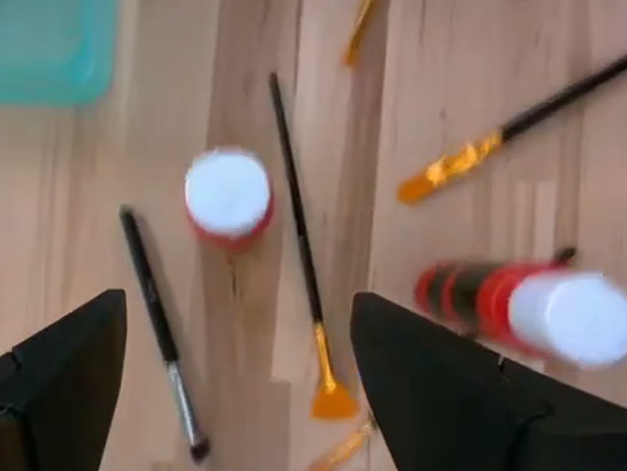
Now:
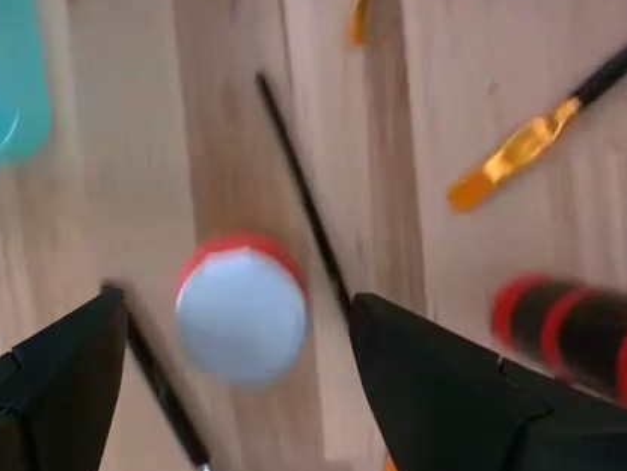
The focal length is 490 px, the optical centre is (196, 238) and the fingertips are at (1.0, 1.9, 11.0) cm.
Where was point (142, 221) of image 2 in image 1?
[163, 166]
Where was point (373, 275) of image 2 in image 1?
[331, 240]
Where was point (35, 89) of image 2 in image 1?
[105, 52]
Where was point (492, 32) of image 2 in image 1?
[448, 74]
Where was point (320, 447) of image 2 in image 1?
[269, 365]
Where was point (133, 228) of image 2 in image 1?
[155, 171]
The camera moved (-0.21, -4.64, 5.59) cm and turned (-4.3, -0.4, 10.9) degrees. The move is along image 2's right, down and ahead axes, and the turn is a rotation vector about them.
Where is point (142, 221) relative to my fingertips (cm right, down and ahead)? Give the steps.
In image 1: (163, 166)
Lens distortion: small
Without the rotation = (163, 166) rotated by (4.3, 0.4, -10.9) degrees = (149, 136)
Shift in y = 136 - 221 = -85 px
Pixels from centre = 136 - 238 = -102 px
Depth = (focal length · move down - pixels from centre · move ahead) / shift = (490 · (-4.64) - (-102) · 5.59) / (-85) = (-2273.6 - (-570.18)) / (-85) = -1703.42 / (-85) = 20.0 cm
Right of the camera = (x - centre x) · depth / focal length = (142 - 196) · 20.0 / 490 = -2.2 cm
Down from the camera = (y - centre y) · depth / focal length = (221 - 238) · 20.0 / 490 = -0.7 cm
From the fingertips = (right, down, depth) - fingertips = (-2.2, -0.7, 20.0) - (1.0, 1.9, 11.0) = (-3.2, -2.6, 9.0) cm
If I closed now, would that point be between the fingertips? no
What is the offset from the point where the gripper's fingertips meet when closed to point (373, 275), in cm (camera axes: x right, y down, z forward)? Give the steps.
In image 1: (331, 240)
Lens distortion: small
Without the rotation = (331, 240) rotated by (4.3, 0.4, -10.9) degrees = (330, 177)
Shift in y = 177 - 275 = -98 px
Pixels from centre = 177 - 238 = -61 px
Depth = (focal length · move down - pixels from centre · move ahead) / shift = (490 · (-4.64) - (-61) · 5.59) / (-98) = (-2273.6 - (-340.99)) / (-98) = -1932.61 / (-98) = 19.7 cm
Right of the camera = (x - centre x) · depth / focal length = (373 - 196) · 19.7 / 490 = 7.1 cm
Down from the camera = (y - centre y) · depth / focal length = (275 - 238) · 19.7 / 490 = 1.5 cm
From the fingertips = (right, down, depth) - fingertips = (7.1, 1.5, 19.7) - (1.0, 1.9, 11.0) = (6.1, -0.4, 8.7) cm
If I closed now, would that point be between the fingertips? no
